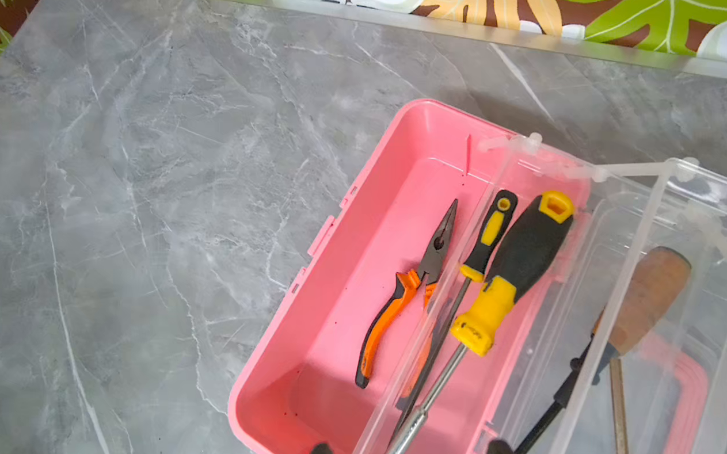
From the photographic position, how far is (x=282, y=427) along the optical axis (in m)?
0.293

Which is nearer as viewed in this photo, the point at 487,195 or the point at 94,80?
the point at 487,195

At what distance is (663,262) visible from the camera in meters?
0.205

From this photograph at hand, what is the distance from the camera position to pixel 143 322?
15.16 inches

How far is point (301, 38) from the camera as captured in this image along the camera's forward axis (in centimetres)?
47.0

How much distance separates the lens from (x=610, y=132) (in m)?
0.344

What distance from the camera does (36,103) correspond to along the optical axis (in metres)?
0.526

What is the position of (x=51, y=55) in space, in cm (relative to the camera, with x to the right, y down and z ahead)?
(-39.0, -20.2, 55.2)

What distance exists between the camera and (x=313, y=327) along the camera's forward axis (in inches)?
12.73

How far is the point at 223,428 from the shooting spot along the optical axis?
33.3cm

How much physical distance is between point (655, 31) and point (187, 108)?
1.648 ft

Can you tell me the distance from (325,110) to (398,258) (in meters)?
0.177

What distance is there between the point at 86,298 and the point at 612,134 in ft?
1.721

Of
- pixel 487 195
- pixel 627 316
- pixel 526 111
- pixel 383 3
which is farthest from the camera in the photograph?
pixel 383 3

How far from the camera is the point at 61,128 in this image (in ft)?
1.645

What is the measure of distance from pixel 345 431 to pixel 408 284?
4.71 inches

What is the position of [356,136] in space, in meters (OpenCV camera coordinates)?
(-0.005, -0.085, 0.405)

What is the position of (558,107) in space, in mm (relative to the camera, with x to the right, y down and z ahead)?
(192, -109, 365)

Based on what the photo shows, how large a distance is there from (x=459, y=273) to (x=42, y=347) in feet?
1.317

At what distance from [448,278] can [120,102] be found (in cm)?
45.1

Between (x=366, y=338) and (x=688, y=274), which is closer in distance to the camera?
(x=688, y=274)

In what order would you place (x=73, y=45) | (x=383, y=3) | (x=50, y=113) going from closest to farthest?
(x=383, y=3)
(x=50, y=113)
(x=73, y=45)

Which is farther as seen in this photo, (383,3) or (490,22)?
(383,3)
